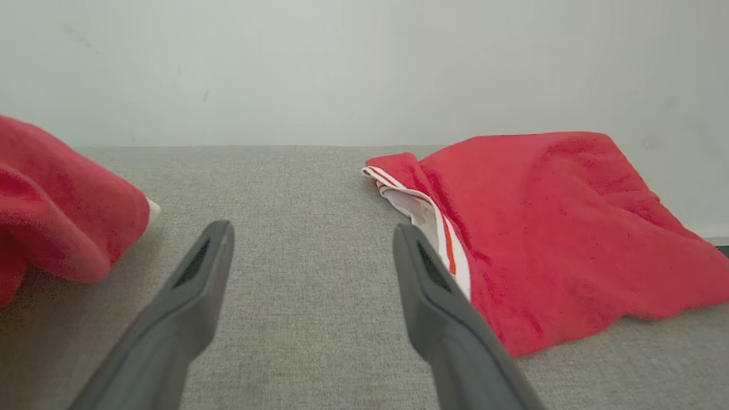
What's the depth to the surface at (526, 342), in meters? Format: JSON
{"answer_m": 0.199}
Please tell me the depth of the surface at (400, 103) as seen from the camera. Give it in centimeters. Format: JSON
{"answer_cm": 62.3}
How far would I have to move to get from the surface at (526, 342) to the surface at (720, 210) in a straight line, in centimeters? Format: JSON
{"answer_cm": 84.9}
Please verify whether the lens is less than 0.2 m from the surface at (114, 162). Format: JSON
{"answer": false}
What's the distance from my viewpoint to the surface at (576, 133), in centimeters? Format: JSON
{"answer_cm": 34.1}
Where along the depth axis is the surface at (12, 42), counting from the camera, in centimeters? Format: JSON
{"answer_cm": 49.7}
